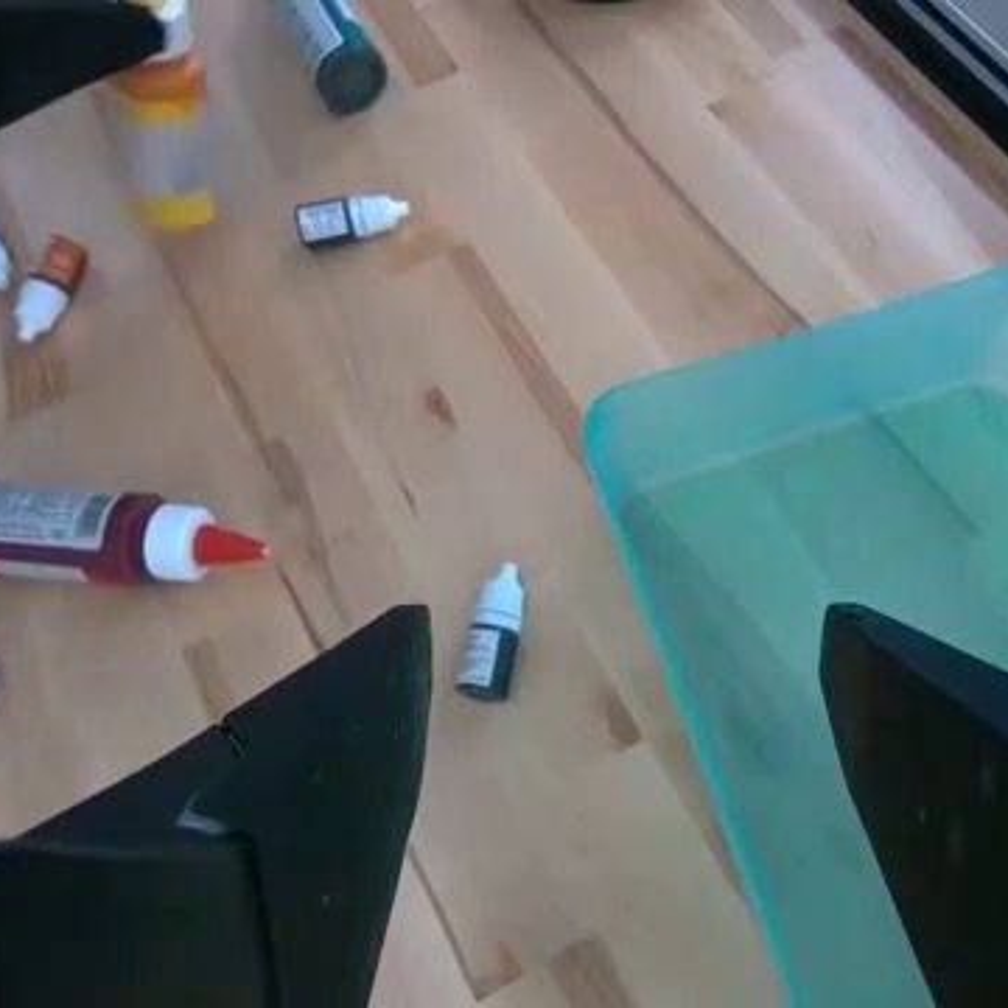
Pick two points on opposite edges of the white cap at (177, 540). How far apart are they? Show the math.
Actual size ~ 2.6 cm
Opposite edges: (171, 577), (183, 506)
Size in pixels = sqrt((183 - 171)**2 + (577 - 506)**2) = 72 px
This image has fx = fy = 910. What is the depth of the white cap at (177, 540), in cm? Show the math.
Depth = focal length * actual size / size in pixels = 910 * 2.6 / 72 = 32.9 cm
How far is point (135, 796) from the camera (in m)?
0.06
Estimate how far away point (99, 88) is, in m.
0.46
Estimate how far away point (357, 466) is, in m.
0.36
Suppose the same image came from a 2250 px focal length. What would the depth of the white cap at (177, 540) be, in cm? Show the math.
Depth = focal length * actual size / size in pixels = 2250 * 2.6 / 72 = 81.2 cm
